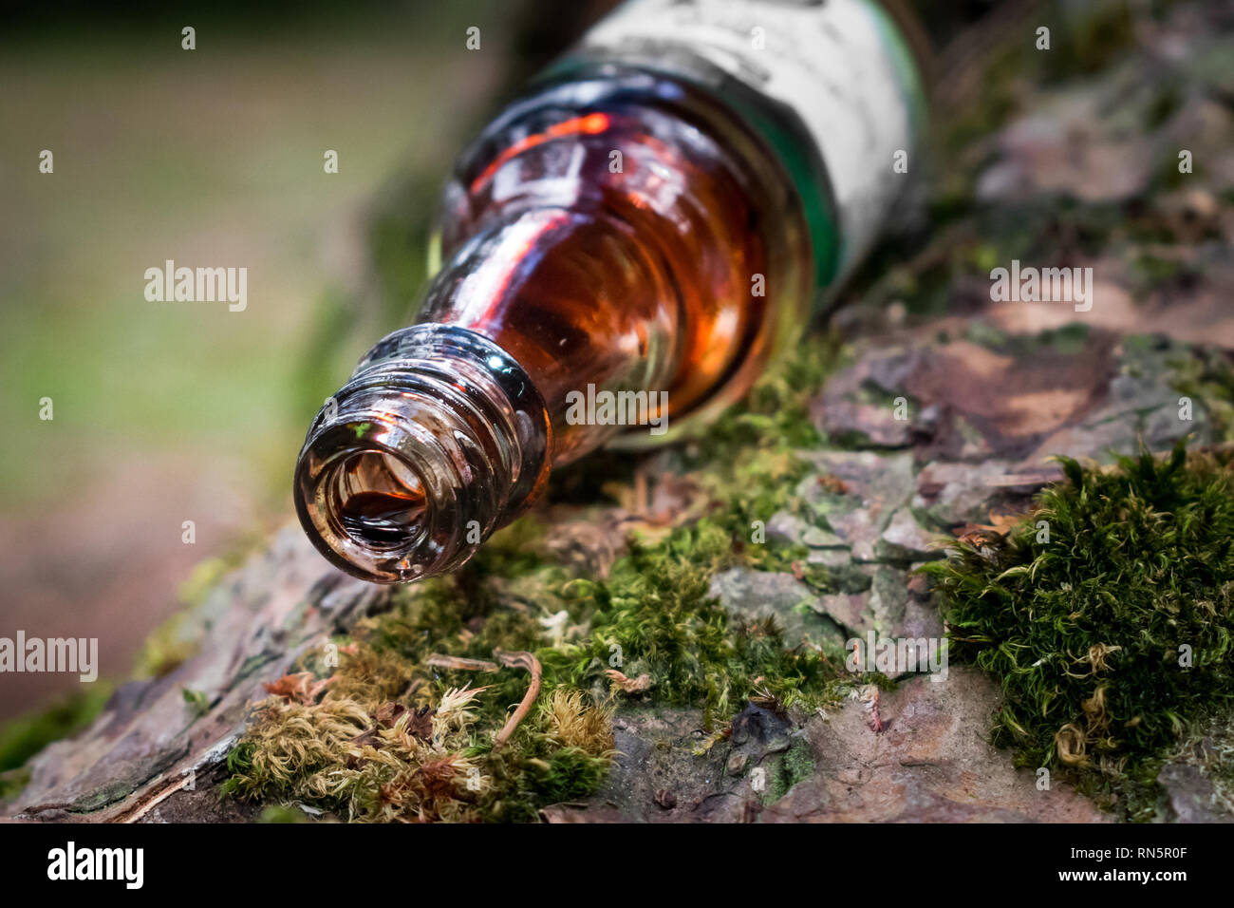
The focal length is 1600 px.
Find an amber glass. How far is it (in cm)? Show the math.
Pixel: (559, 314)
Endpoints: (322, 551), (748, 128)
Apparent span = √((748 − 322)² + (551 − 128)²) = 600 px
Physical span ≈ 6.4 cm
Depth = focal length × physical span ÷ apparent span = 1600 × 6.4 ÷ 600 = 17.1 cm
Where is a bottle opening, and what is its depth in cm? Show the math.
Pixel: (378, 501)
Endpoints: (345, 457), (412, 545)
Apparent span = √((412 − 345)² + (545 − 457)²) = 111 px
Physical span ≈ 1.1 cm
Depth = focal length × physical span ÷ apparent span = 1600 × 1.1 ÷ 111 = 15.9 cm
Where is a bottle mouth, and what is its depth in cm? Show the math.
Pixel: (420, 456)
Endpoints: (327, 558), (513, 360)
Apparent span = √((513 − 327)² + (558 − 360)²) = 272 px
Physical span ≈ 2.5 cm
Depth = focal length × physical span ÷ apparent span = 1600 × 2.5 ÷ 272 = 14.7 cm
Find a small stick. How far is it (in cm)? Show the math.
Pixel: (493, 668)
Endpoints: (435, 652), (531, 705)
Apparent span = √((531 − 435)² + (705 − 652)²) = 110 px
Physical span ≈ 1.1 cm
Depth = focal length × physical span ÷ apparent span = 1600 × 1.1 ÷ 110 = 16.0 cm
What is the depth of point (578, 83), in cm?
19.2
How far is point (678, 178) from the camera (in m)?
0.181
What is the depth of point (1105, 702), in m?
0.149
